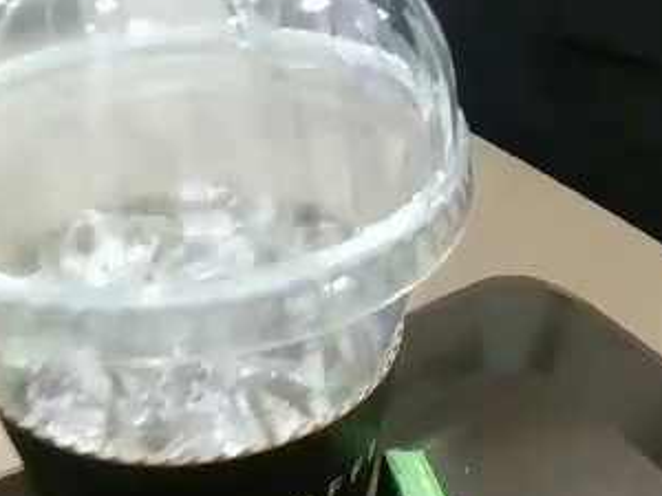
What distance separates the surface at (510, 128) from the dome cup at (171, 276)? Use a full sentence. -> The distance from the surface at (510, 128) to the dome cup at (171, 276) is 16.7 in.
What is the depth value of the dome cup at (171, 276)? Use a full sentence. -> Along the camera's viewing axis, the dome cup at (171, 276) is 3.5 in out.
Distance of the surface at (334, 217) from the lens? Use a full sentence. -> The surface at (334, 217) sits 3.7 in from the camera.
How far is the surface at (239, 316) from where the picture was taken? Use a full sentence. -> Seen from the camera, the surface at (239, 316) lies at a depth of 3.6 in.
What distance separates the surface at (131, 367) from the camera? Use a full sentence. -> The camera depth at the surface at (131, 367) is 3.9 in.
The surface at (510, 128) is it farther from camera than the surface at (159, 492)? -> yes
